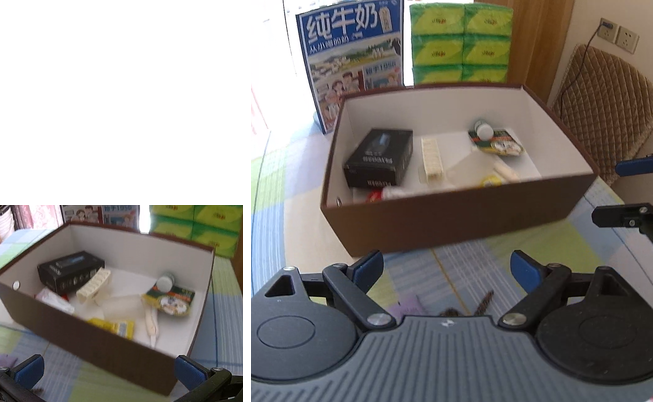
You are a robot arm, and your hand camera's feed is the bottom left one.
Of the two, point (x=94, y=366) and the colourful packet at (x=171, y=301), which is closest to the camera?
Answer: point (x=94, y=366)
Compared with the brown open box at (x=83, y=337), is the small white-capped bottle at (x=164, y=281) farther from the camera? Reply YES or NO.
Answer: YES
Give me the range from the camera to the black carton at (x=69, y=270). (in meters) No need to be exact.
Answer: ~0.40 meters
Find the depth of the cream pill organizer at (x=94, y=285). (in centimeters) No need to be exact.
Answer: ~39 centimeters
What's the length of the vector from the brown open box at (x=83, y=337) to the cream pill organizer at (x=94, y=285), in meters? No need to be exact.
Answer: ~0.15 meters
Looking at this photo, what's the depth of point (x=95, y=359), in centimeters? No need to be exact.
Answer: ~29 centimeters
